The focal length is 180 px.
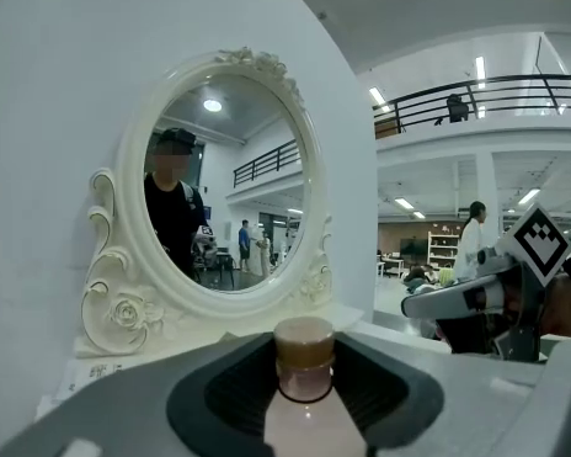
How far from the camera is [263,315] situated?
443 mm

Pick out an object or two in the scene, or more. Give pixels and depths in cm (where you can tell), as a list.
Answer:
- tan cap (304, 343): 8.0 cm
- small bottle (309, 442)
- mirror (228, 201)

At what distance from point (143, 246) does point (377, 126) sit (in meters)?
3.845

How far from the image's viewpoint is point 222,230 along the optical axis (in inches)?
16.60

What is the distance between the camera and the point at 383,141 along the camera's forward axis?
2.635 metres

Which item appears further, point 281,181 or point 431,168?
point 431,168

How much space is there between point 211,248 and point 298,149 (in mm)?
406

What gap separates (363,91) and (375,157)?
0.468 m

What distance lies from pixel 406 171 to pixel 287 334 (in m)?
3.730

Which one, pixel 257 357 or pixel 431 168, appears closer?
pixel 257 357

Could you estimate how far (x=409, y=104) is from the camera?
2728 mm

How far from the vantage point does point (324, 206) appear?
0.599m

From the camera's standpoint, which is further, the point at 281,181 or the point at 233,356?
the point at 281,181

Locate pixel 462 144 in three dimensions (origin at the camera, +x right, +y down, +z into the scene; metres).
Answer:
(2.425, -1.226, 1.854)

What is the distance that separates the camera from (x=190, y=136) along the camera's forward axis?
0.365 metres

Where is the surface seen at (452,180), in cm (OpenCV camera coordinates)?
(333.8, -103.5, 290.7)

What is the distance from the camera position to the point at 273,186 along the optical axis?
0.525 m

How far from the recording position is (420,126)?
271.3cm
